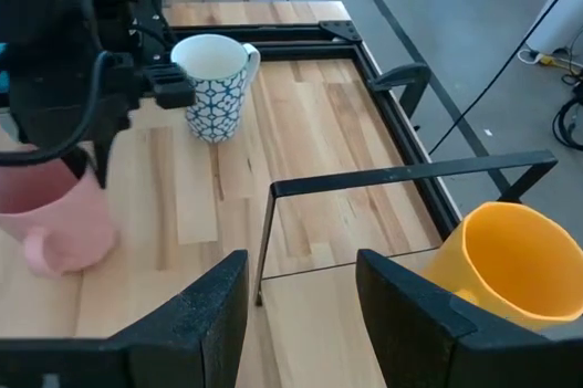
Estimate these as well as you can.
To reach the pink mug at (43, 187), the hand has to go left.
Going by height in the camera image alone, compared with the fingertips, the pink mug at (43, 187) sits higher.
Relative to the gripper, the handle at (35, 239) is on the left.
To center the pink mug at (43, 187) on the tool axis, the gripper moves 8.6 inches left and 1.8 inches down.
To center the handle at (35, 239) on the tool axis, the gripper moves 7.7 inches left and 2.7 inches down.
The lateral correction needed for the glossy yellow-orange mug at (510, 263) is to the right.
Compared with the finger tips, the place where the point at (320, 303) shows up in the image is lower.
